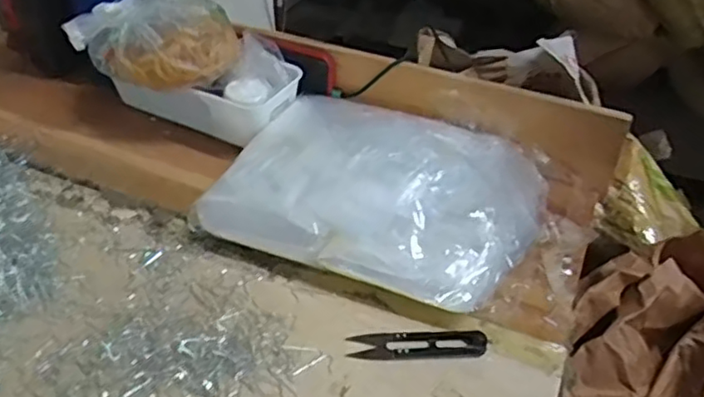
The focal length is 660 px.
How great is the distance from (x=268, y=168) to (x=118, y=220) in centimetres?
14.5

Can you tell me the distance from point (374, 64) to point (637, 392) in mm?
380

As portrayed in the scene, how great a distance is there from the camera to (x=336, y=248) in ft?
1.727

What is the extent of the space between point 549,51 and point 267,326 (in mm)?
735

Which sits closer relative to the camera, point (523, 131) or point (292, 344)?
point (292, 344)

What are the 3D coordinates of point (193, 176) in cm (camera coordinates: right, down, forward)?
(-15.3, -2.1, 63.6)

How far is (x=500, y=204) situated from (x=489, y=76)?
61.4 cm

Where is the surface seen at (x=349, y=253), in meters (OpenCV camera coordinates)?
(-0.002, 0.043, 0.522)

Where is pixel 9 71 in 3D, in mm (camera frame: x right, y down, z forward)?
(-402, -148, 777)

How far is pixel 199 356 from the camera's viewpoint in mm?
480

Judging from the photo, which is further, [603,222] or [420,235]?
[603,222]

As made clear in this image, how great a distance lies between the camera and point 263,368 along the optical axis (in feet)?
1.568

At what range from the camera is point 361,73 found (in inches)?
26.26

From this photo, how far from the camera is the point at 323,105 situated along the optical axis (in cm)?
66.4

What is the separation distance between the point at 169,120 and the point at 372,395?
0.390 meters

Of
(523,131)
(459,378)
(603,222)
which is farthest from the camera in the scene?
(603,222)

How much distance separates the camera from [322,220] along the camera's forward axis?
53.4 cm

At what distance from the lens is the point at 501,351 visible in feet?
1.618

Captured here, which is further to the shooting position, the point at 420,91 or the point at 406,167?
the point at 420,91

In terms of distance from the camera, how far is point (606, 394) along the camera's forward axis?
547 mm

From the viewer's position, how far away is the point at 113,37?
0.623m

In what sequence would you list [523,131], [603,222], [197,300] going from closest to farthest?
[197,300]
[523,131]
[603,222]

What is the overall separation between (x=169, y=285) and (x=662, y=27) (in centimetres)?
132.7
